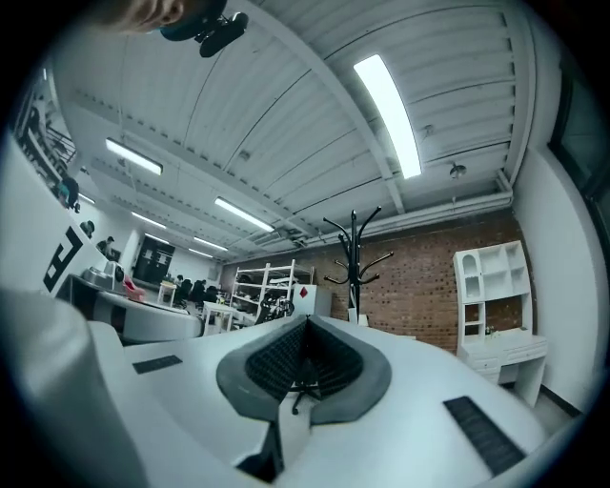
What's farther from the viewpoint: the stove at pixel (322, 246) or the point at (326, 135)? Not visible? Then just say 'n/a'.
n/a
Find a stand and give the pixel. Not visible? Then just say 'n/a'.
(355, 256)
For the point at (432, 233) and the point at (208, 151), whose distance to the camera is larger?
The point at (432, 233).
Please compare the point at (184, 259) and the point at (412, 240) and say which is nearer to the camera.
The point at (412, 240).
